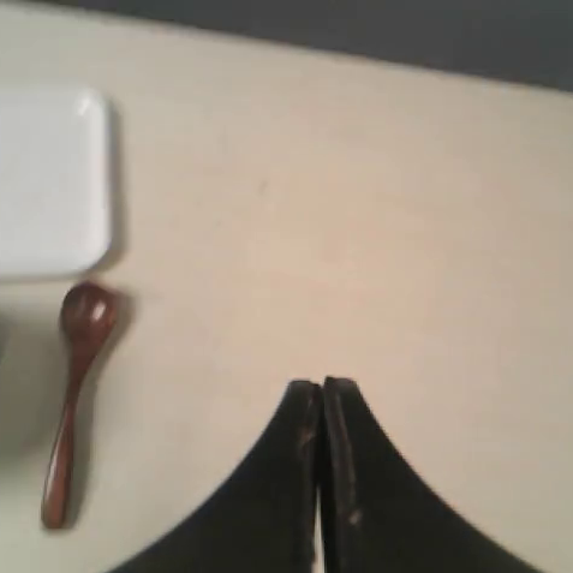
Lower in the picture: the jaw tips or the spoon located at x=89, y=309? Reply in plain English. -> The jaw tips are lower in the picture.
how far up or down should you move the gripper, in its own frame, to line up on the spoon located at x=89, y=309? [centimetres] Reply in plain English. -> The up/down offset of the spoon located at x=89, y=309 from the tool axis, in gripper coordinates, is 11.2 cm down.
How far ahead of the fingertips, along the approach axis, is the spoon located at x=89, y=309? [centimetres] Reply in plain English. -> The fingertips would draw level with the spoon after a forward move of 29.9 cm.
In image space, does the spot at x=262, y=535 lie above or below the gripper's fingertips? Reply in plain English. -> In the 2D image, the spot at x=262, y=535 is below the gripper's fingertips.
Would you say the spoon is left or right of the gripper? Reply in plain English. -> With the gripper as reference, the spoon sits to the left.
